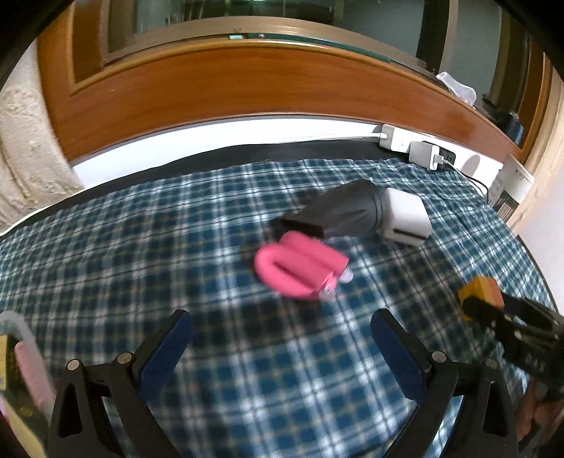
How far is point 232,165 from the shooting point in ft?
0.85

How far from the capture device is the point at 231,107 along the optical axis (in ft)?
0.77

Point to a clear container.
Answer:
[21, 348]

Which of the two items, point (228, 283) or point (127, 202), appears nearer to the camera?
point (228, 283)

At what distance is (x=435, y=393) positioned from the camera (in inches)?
1.68

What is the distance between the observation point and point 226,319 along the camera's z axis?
138 millimetres

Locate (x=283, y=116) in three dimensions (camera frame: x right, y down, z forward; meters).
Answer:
(0.000, -0.186, 0.269)

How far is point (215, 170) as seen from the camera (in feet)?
0.82

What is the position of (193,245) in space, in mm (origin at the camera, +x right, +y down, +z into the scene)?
(-77, -2, 175)

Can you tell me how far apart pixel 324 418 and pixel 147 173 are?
33.1 cm

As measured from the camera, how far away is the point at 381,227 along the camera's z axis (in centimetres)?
19.9

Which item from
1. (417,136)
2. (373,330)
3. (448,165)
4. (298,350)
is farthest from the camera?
(417,136)

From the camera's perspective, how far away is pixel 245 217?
0.20 m

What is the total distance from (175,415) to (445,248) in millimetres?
292

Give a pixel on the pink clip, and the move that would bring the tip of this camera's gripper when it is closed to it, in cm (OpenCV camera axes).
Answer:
(300, 269), offset (1.1, -2.0, 1.0)

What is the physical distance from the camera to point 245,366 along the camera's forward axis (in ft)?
0.39

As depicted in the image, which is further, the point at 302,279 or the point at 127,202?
the point at 127,202

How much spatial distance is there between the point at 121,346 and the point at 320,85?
1.183 ft

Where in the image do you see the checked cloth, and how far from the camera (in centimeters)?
(246,369), 11.8 centimeters

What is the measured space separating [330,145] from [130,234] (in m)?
0.30
